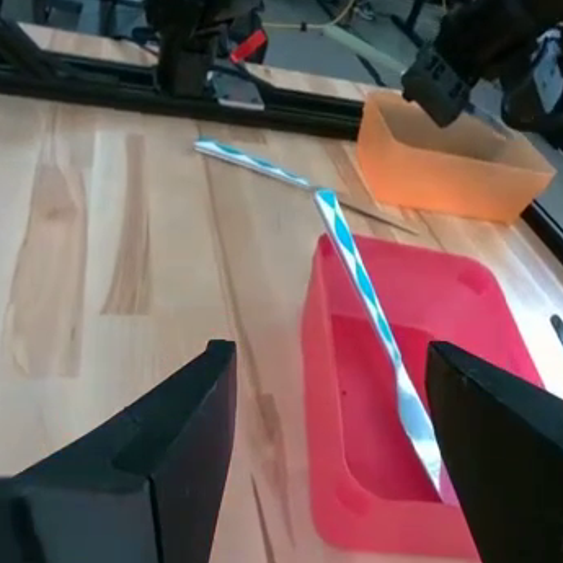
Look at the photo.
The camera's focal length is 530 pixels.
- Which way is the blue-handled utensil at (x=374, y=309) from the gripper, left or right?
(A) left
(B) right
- B
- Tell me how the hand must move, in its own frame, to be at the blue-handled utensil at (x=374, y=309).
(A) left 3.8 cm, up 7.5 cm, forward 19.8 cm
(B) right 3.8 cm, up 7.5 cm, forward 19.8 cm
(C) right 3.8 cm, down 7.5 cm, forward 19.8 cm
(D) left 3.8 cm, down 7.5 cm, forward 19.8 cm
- C
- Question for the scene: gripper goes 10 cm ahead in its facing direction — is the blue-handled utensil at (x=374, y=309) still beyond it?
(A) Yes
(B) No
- A
